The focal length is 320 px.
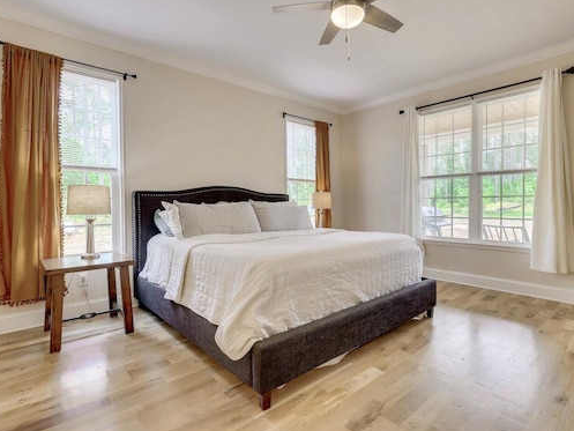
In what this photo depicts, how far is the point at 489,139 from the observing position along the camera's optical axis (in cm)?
384

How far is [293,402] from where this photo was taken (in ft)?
5.68

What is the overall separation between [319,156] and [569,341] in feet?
12.2

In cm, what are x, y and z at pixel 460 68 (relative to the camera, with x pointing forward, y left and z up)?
(381, -214, 181)

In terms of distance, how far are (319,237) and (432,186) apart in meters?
2.41

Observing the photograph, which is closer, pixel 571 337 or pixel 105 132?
pixel 571 337

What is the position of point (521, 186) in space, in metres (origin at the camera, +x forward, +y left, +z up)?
(3.59, -2.74, 0.34)

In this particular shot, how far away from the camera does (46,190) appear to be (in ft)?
9.15

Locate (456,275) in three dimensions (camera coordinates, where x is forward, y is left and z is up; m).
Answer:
(4.15, -2.27, -0.80)

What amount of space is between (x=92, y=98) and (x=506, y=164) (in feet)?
15.0

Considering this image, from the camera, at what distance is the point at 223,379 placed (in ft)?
6.48

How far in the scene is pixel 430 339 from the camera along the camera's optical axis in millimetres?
2463

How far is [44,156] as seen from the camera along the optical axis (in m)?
2.79

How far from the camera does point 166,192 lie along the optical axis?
3.48 metres

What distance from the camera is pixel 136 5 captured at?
2.61 m

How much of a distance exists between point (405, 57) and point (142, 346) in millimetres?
3832

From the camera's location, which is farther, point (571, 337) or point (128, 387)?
point (571, 337)

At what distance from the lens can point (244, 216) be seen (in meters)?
3.40

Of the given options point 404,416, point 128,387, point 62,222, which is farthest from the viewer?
point 62,222

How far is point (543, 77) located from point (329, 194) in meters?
2.77

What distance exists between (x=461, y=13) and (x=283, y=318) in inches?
114

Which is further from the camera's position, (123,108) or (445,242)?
(445,242)

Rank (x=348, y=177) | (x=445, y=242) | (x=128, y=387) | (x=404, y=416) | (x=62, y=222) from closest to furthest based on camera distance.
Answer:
(x=404, y=416) → (x=128, y=387) → (x=62, y=222) → (x=445, y=242) → (x=348, y=177)
